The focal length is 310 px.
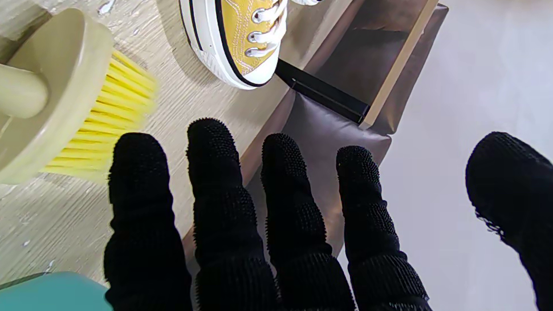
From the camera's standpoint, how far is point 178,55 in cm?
25.1

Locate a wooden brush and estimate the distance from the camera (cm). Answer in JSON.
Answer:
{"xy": [43, 104], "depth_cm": 13.7}

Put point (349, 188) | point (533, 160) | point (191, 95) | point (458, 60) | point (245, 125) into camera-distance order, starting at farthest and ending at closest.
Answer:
point (458, 60), point (245, 125), point (191, 95), point (349, 188), point (533, 160)

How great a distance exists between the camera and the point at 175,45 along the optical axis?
0.789 feet

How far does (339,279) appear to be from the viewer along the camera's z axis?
9.9cm

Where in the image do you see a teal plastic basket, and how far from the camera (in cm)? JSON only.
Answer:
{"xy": [15, 310], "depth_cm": 19.4}

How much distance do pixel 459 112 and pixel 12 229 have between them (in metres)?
0.660

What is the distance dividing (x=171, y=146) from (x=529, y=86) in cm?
71.2

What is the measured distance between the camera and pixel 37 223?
209mm

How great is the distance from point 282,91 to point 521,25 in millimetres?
612

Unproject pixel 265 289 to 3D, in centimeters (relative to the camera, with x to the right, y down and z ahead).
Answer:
(-0.3, 3.6, 8.6)

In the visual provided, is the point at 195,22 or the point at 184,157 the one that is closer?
the point at 195,22

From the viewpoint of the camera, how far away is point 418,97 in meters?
0.599

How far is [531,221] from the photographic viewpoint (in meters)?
0.062

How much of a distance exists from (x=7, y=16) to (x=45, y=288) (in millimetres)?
174

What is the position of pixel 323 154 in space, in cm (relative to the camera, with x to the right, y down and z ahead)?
(8.7, -0.3, 56.4)

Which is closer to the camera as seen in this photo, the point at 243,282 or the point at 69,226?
the point at 243,282

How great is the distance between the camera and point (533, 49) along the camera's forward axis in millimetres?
649

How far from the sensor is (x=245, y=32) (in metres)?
0.228
